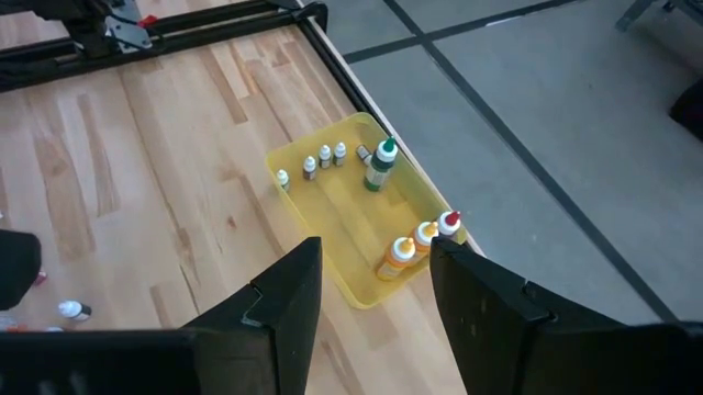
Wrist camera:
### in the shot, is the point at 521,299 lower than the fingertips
yes

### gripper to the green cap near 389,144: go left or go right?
right

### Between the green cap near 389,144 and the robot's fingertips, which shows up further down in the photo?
the robot's fingertips

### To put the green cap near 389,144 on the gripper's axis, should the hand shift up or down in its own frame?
down

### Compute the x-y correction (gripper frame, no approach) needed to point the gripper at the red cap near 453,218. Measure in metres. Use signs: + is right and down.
[0.121, 0.133]

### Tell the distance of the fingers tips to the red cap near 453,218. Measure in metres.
0.366

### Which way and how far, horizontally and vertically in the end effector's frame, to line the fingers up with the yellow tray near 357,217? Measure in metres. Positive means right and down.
[0.002, 0.172]

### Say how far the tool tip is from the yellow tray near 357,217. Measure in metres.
0.442

